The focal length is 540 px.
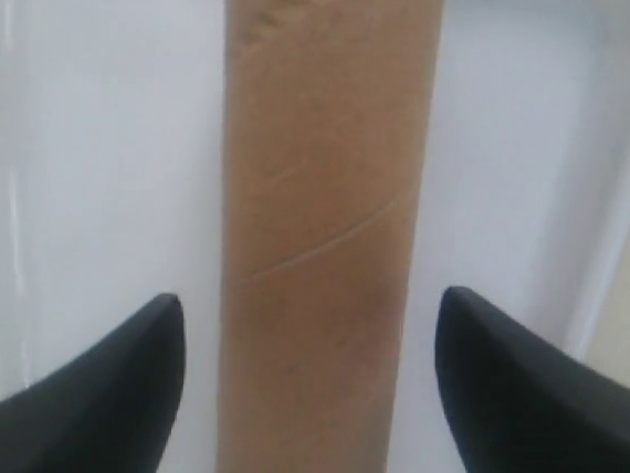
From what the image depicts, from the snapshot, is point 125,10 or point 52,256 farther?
point 52,256

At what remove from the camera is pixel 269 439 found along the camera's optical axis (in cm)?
13.0

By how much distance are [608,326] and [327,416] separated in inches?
3.97

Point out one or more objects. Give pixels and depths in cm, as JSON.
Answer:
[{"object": "tube", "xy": [328, 190], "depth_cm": 11.0}]

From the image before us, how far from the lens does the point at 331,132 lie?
0.347ft

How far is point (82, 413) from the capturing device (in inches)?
2.67

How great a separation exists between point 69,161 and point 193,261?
0.051m

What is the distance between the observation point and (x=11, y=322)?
7.69 inches

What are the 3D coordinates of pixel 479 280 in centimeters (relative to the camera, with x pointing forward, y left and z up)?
(17.3, -5.2, -1.4)

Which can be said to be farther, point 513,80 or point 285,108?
point 513,80

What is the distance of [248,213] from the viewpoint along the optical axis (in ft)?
0.369

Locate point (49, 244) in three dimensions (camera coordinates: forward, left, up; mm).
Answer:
(187, 91, -3)

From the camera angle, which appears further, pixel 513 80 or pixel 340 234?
pixel 513 80

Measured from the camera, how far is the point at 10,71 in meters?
0.165

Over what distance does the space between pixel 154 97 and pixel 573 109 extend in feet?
0.402

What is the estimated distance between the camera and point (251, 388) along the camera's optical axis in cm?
12.6

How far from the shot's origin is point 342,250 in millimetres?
114

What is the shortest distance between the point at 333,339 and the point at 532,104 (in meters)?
0.090
